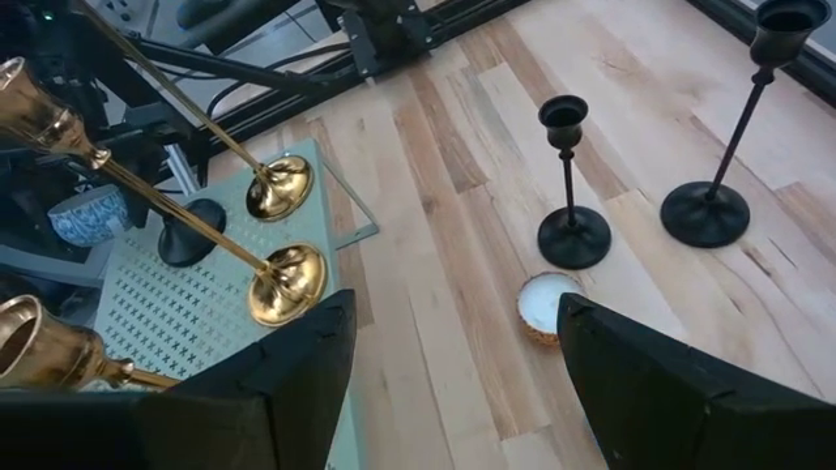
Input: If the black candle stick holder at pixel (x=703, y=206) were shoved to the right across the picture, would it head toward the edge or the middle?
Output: the edge
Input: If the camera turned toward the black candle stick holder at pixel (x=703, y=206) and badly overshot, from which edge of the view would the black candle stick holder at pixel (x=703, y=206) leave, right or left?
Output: left
